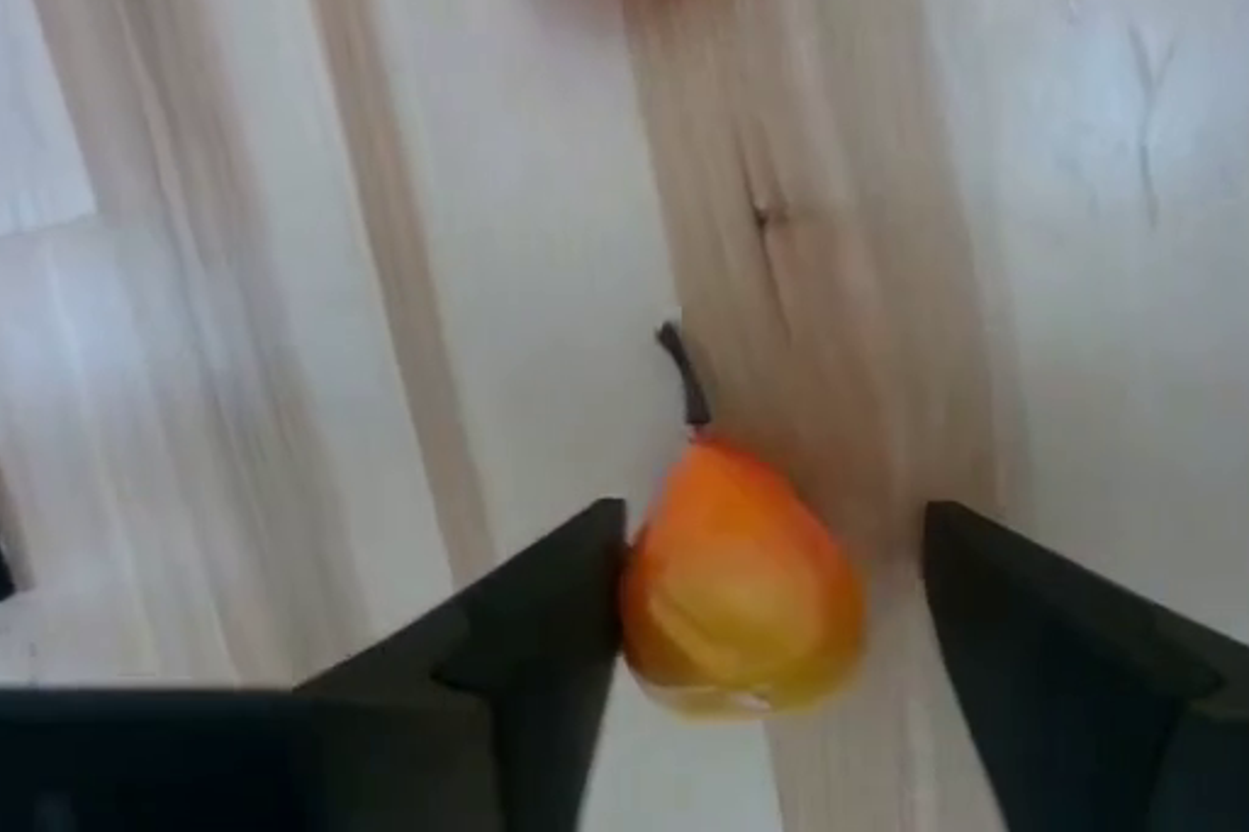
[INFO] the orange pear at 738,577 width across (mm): 30
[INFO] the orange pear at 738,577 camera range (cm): 9.0
